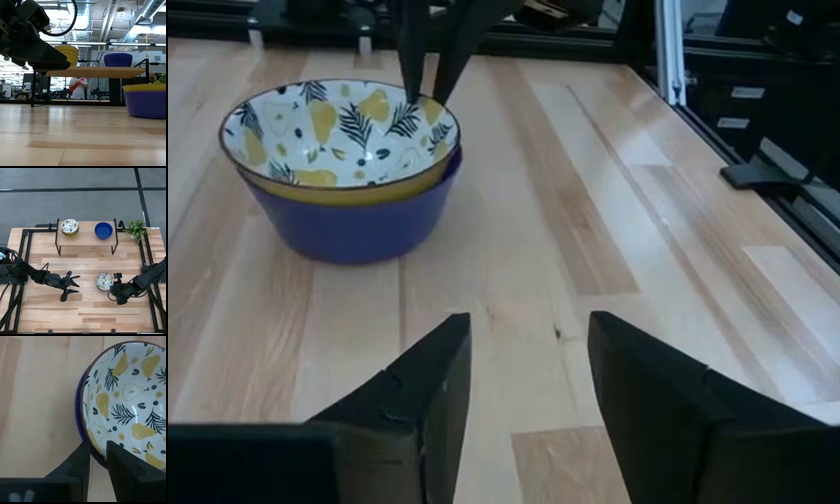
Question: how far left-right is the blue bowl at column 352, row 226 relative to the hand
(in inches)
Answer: left by 3.1 inches

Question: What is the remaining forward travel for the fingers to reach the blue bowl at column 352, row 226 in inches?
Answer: ~4.4 inches

